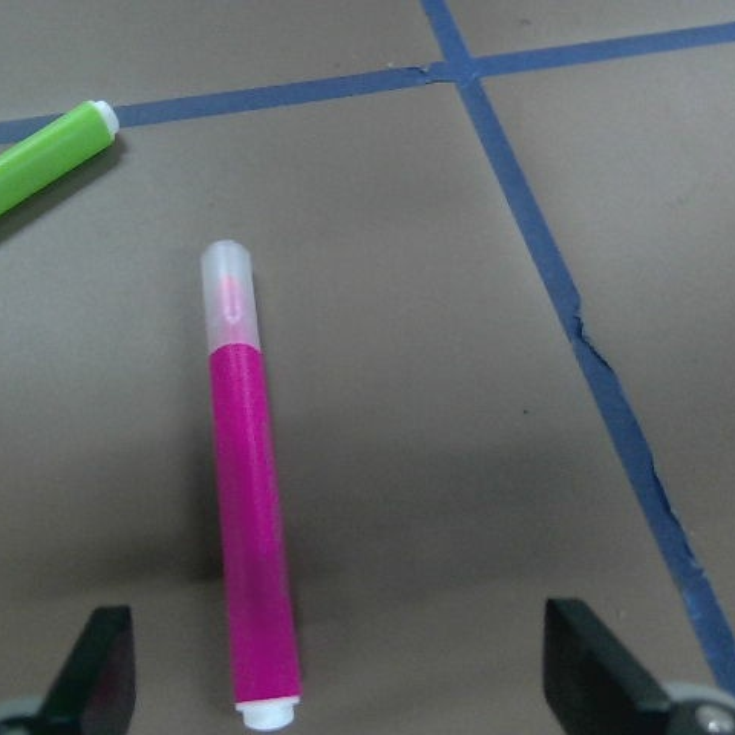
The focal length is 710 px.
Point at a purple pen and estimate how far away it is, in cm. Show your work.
Location: (256, 578)
Opposite edges: (218, 488), (276, 482)
Apparent span = √((276 - 218)² + (488 - 482)²) = 58 px
Real span ≈ 1.5 cm
Distance from the camera = focal length × real span / apparent span = 710 × 1.5 / 58 = 18.4 cm
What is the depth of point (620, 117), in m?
0.260
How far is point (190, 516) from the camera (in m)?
0.193
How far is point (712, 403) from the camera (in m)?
0.213
